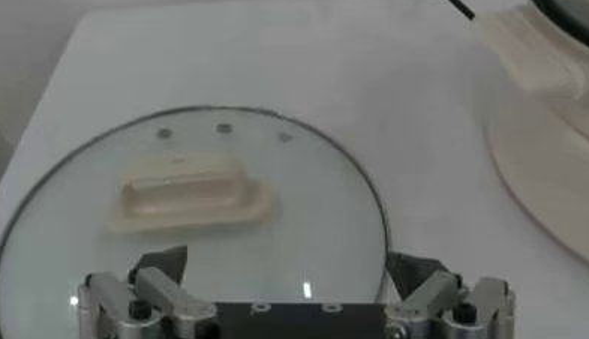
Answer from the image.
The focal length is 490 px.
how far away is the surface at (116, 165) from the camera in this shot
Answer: Around 40.7 cm
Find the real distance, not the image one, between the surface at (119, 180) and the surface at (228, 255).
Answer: Around 9.1 cm
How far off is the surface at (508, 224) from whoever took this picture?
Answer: Around 37.5 cm
